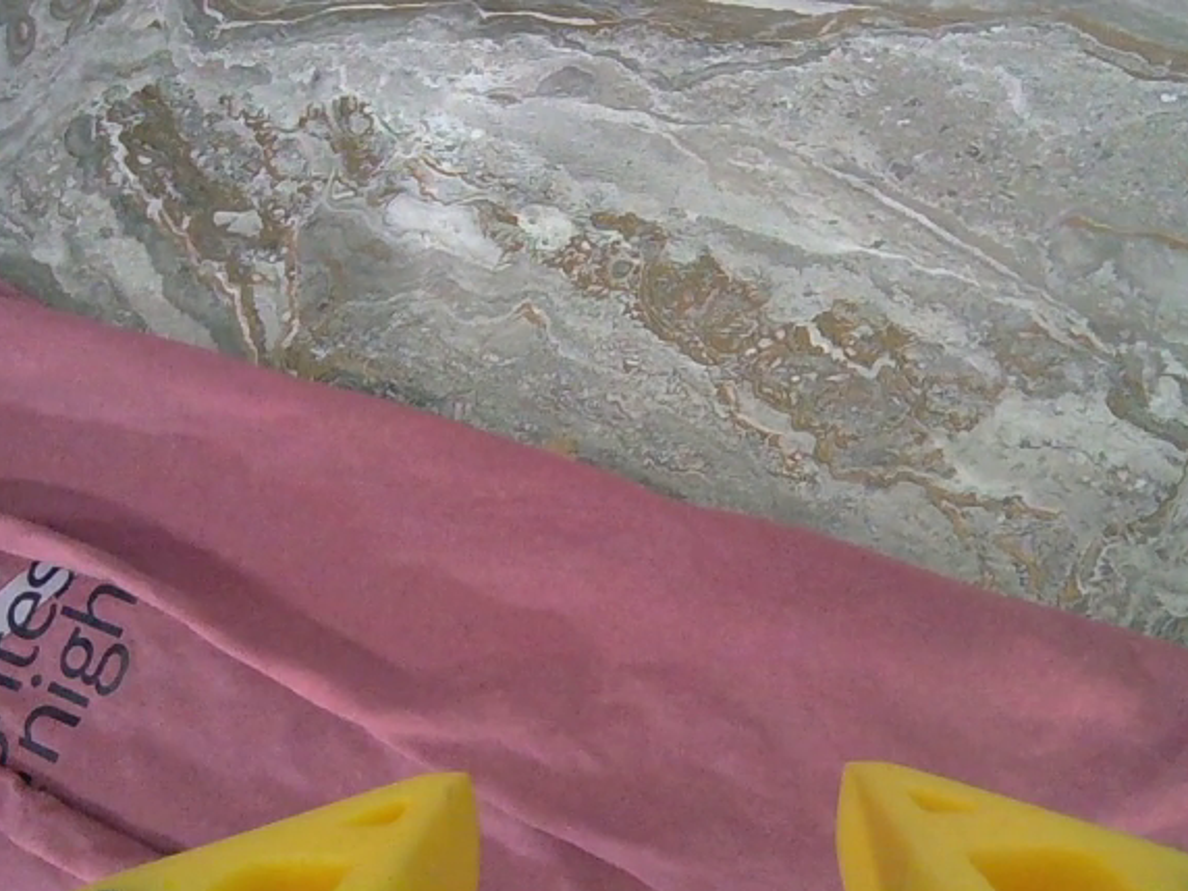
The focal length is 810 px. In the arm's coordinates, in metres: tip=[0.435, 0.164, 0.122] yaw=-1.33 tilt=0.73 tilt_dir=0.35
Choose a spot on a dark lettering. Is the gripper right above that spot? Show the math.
Dark lettering: pixel (86, 617)
Where the gripper would land: (701, 768)
Error right in the picture ≈ -0.161 m
Error up in the picture ≈ 0.041 m
Picture right, in the arm's axes = (cos(yaw), sin(yaw)) = (cos(-1.33), sin(-1.33)) = (0.238, -0.971)
Picture up, in the arm's axes = (-sin(yaw), cos(yaw)) = (0.971, 0.238)
Move = error right · picture right + error up · picture up = -0.161 · (0.238, -0.971) + 0.041 · (0.971, 0.238) = (0.001, 0.166) m
Target = tip + move = (0.435, 0.164) + (0.001, 0.166) = (0.436, 0.330) m
Distance to move = √(0.001² + 0.166²) = 0.166 m
Lined up (within 0.02 m)? 0.166 ≥ 0.02, so no
